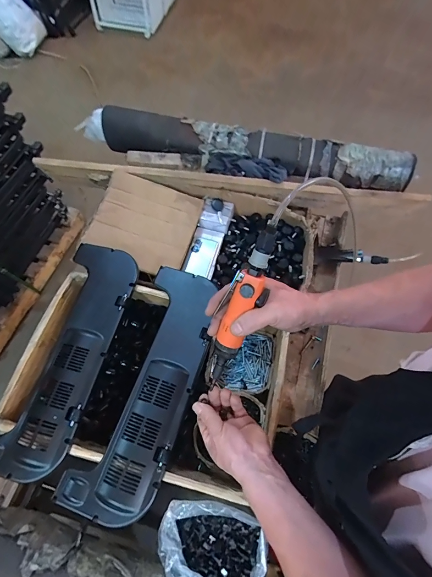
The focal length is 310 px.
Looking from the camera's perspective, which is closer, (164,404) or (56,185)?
(164,404)

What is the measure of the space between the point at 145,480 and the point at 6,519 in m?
0.248

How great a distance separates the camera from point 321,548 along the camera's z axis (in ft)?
1.231

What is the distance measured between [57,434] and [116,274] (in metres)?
0.340

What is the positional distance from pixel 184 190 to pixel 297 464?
759 mm

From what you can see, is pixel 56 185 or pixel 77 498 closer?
pixel 77 498

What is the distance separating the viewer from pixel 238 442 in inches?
18.33

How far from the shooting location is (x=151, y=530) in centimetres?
69.6

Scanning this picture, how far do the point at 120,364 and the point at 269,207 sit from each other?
1.876 ft

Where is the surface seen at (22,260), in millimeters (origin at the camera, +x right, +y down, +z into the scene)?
(-1079, -155, 1709)

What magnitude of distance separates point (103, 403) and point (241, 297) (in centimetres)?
48.2

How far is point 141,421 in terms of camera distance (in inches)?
22.21

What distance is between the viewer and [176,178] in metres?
0.866

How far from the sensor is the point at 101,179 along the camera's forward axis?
894mm

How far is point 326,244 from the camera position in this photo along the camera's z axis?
3.264ft

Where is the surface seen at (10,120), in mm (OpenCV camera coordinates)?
(-832, -676, 1240)

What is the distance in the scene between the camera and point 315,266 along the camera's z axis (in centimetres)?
97.3

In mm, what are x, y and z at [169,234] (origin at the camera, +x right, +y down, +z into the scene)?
(-126, -144, 823)

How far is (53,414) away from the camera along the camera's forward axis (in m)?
0.569

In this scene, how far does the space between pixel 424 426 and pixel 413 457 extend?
3.8 cm

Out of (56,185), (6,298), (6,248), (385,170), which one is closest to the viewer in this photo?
(385,170)

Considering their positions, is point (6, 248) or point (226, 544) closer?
point (226, 544)

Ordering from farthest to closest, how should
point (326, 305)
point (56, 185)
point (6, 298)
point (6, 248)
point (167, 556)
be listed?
point (56, 185) → point (6, 248) → point (6, 298) → point (167, 556) → point (326, 305)
